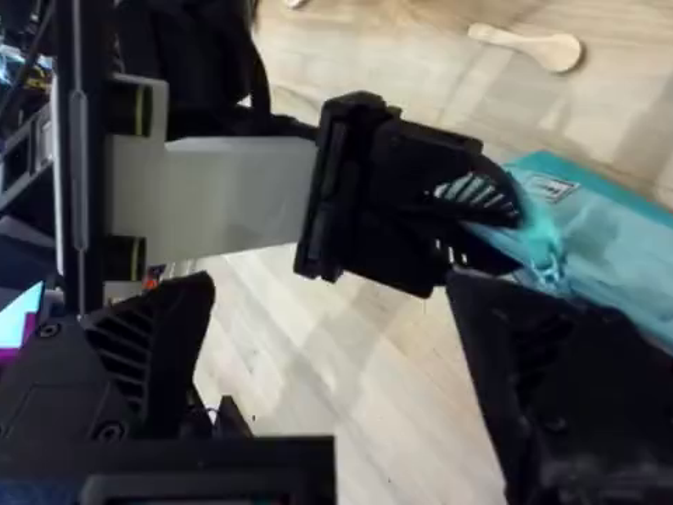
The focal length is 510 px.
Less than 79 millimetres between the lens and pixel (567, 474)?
no
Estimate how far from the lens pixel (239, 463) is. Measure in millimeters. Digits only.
95
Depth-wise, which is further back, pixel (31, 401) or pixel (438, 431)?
pixel (438, 431)
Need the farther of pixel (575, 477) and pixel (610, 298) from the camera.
pixel (610, 298)
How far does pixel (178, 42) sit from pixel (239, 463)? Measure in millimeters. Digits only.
235
